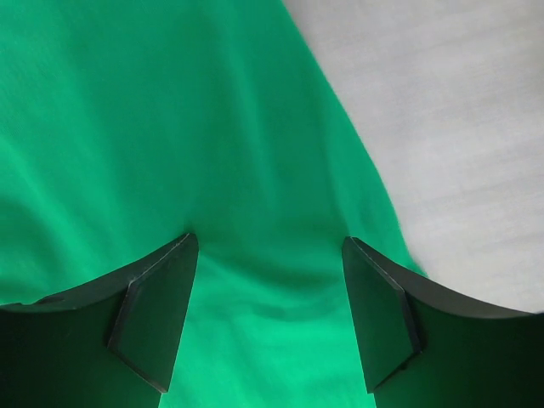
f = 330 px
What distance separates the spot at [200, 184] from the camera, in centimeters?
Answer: 14.0 cm
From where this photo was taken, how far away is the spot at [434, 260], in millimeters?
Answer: 167 mm
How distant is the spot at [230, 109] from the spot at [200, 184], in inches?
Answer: 1.3 in
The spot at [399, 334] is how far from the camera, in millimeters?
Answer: 83 mm
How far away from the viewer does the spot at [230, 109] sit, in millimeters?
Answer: 128 mm
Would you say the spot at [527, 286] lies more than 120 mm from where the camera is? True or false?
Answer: True
